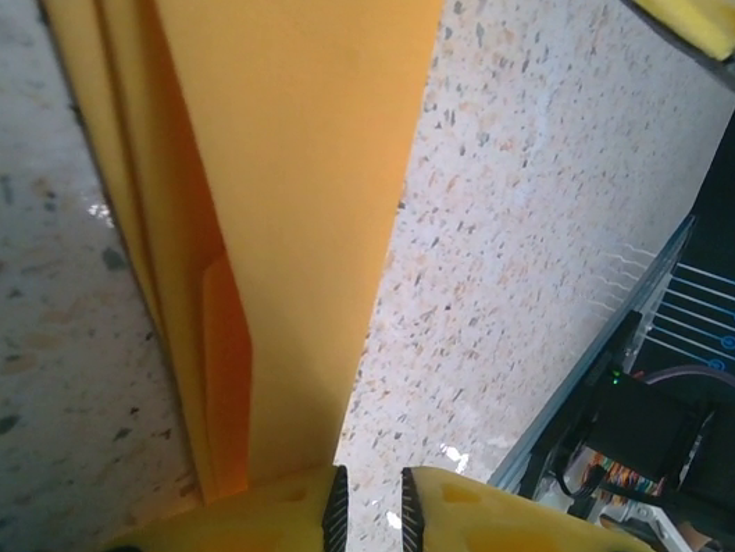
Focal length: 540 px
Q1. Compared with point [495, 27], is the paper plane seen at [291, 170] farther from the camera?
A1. nope

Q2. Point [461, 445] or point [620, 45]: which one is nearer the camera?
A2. point [620, 45]

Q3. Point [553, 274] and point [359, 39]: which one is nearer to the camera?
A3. point [359, 39]

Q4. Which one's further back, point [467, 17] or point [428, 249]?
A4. point [428, 249]

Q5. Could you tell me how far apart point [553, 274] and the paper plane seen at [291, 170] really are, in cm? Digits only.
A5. 15.8

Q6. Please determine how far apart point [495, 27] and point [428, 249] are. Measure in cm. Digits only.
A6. 4.3

